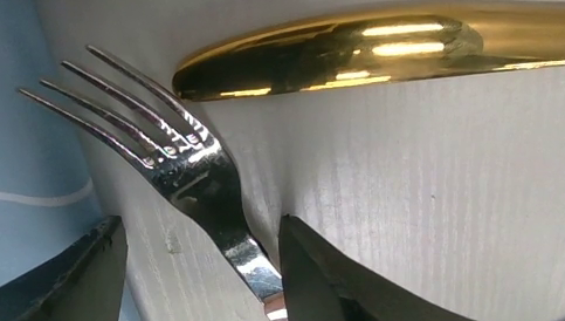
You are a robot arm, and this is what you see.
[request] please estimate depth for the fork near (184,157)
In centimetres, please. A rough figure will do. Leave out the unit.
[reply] 12
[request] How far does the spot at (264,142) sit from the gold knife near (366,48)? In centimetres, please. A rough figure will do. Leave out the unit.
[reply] 3
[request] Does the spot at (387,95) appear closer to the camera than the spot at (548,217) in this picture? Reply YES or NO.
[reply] YES
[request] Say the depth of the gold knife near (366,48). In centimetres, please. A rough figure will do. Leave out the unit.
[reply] 11
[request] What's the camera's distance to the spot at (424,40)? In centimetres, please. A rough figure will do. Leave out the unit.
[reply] 11
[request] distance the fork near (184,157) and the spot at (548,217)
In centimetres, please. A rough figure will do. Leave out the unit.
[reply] 10
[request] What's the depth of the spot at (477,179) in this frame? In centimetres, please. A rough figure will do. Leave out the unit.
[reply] 14
